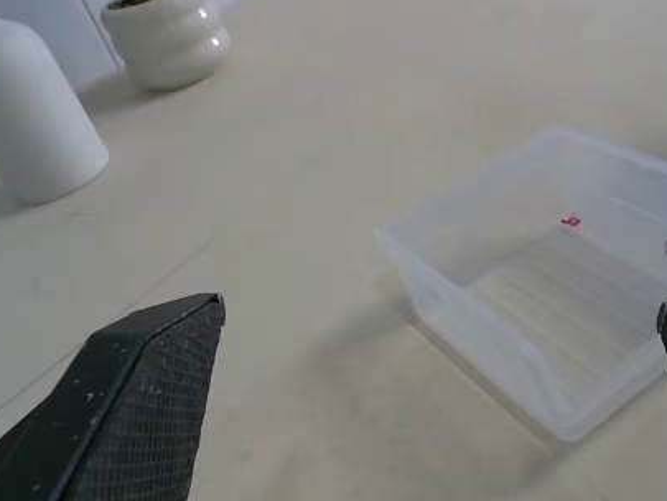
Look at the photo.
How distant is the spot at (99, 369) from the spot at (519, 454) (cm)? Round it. 16 centimetres
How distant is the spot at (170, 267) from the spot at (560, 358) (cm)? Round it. 23 centimetres
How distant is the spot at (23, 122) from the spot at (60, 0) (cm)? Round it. 25 centimetres
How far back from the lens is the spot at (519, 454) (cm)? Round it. 20 centimetres
